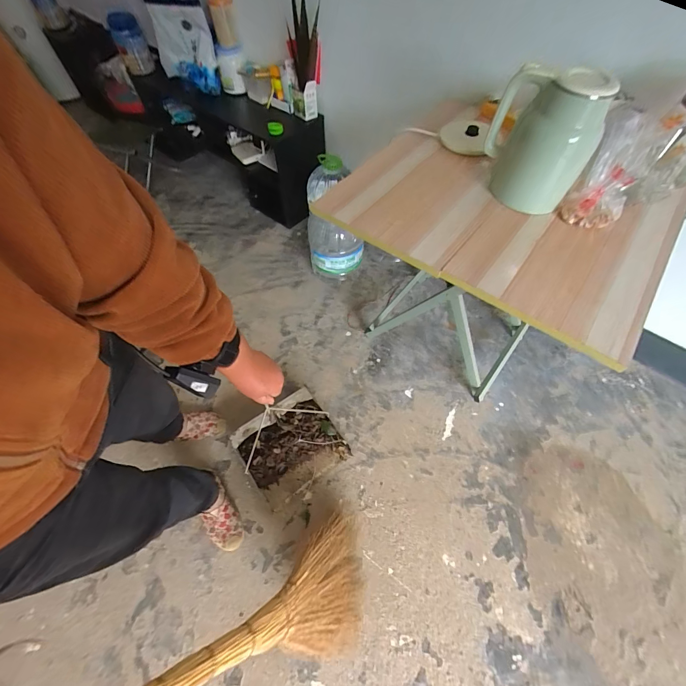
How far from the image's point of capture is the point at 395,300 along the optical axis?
4.553 feet

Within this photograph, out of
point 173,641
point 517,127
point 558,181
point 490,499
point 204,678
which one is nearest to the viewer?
point 204,678

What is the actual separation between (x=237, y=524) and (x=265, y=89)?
5.774 ft

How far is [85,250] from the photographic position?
0.254m

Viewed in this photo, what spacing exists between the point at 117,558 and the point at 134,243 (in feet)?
2.033

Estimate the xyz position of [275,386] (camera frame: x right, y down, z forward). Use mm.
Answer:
(-111, 72, 544)

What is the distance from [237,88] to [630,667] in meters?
2.458

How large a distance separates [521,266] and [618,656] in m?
1.072

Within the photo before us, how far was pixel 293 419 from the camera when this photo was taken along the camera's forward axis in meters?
1.095

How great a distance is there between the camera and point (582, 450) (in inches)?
45.22

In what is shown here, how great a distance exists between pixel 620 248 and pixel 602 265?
0.074m

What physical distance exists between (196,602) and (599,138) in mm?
1489

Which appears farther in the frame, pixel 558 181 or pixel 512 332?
pixel 512 332

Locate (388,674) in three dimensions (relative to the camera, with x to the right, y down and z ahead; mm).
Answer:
(114, 835, 833)

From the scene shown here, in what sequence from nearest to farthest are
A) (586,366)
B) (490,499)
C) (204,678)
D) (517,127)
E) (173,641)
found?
(204,678), (517,127), (173,641), (490,499), (586,366)

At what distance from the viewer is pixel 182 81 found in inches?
64.15

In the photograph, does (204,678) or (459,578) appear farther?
(459,578)

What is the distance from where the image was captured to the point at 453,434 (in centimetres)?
116.5

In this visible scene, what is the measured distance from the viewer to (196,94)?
1.641 meters

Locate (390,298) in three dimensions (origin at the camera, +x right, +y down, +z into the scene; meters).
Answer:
(0.208, -0.193, 1.444)

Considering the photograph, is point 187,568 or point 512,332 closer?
point 187,568

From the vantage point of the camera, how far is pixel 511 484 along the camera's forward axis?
1.080 meters

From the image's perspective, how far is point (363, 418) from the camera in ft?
3.883
